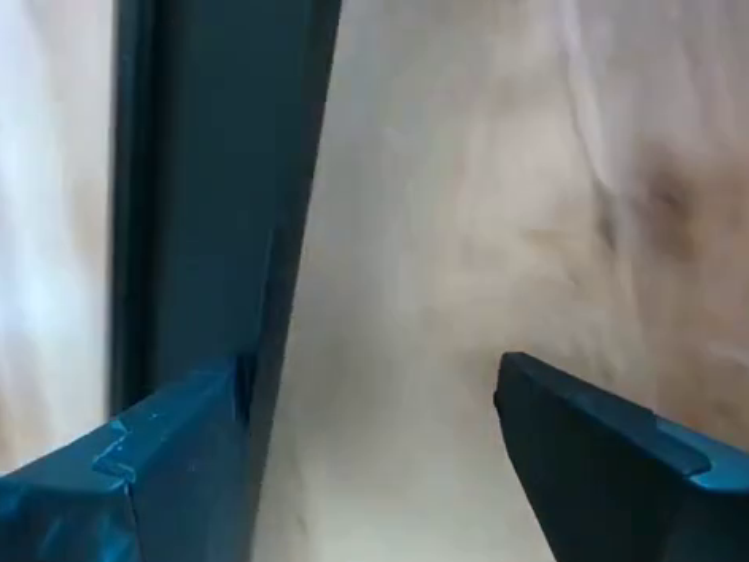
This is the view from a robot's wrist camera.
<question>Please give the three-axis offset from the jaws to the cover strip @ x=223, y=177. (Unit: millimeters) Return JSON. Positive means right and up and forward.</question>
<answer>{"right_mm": -39, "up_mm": 34, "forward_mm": 49}</answer>
